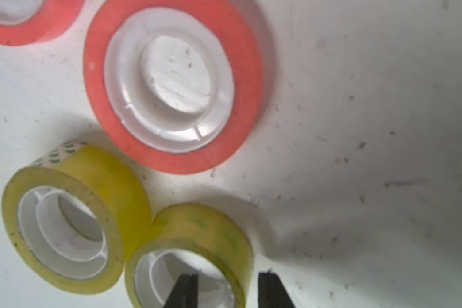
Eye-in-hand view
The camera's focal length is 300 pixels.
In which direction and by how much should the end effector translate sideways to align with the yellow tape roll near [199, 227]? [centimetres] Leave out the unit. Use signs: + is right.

-0.8

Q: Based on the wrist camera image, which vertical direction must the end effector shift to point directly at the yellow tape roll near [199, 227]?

up

